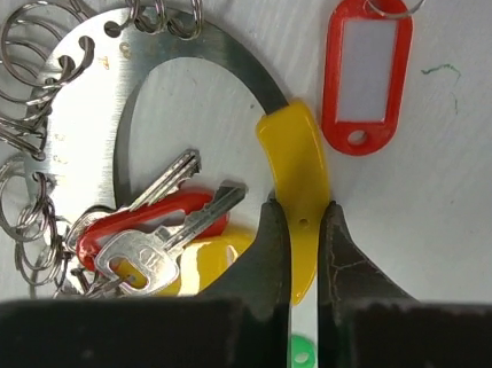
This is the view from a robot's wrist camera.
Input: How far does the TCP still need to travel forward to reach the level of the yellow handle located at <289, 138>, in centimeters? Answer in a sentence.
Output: For the fingertips to be even with the yellow handle located at <289, 138>, the arm must advance 0.7 cm.
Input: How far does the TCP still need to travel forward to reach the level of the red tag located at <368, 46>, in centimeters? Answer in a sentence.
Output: For the fingertips to be even with the red tag located at <368, 46>, the arm must advance 1.9 cm.
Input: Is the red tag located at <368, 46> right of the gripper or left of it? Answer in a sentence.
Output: From the hand's current position, the red tag located at <368, 46> is to the right.
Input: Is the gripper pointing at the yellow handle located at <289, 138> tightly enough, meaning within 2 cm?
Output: no
